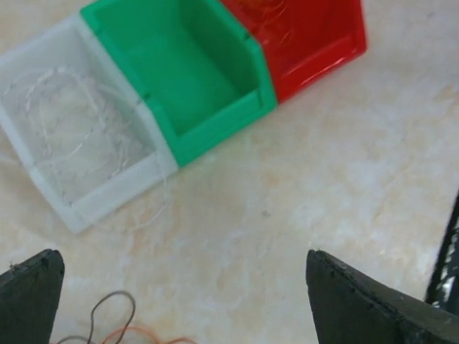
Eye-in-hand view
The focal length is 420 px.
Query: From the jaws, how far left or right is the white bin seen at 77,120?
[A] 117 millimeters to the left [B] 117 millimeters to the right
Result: A
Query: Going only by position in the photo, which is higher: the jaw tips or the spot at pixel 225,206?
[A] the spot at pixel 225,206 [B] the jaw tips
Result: A
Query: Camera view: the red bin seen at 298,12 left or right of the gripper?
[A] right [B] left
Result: A
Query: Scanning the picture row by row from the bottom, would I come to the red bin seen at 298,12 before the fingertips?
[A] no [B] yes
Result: A
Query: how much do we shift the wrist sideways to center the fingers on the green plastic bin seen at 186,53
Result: 3 millimeters to the right
